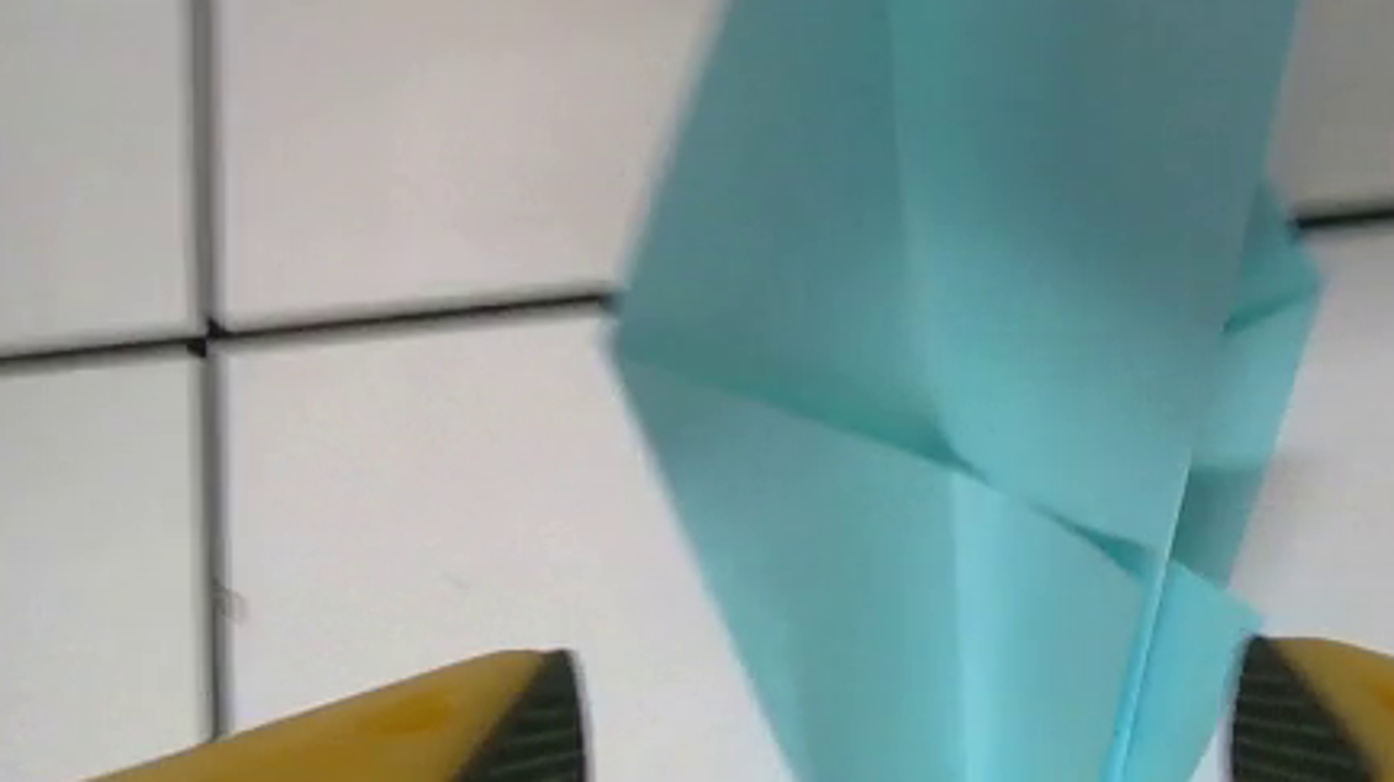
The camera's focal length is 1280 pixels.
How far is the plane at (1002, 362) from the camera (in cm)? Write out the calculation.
Real size ≈ 10.1 cm
Opposite edges: (609, 335), (1293, 382)
Size in the image = √((1293 − 609)² + (382 − 335)²) = 686 px
Distance from the camera = focal length × real size / size in the image = 1280 × 10.1 / 686 = 18.8 cm
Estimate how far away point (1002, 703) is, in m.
0.179
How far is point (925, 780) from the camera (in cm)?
17.9
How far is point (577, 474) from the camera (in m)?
0.196
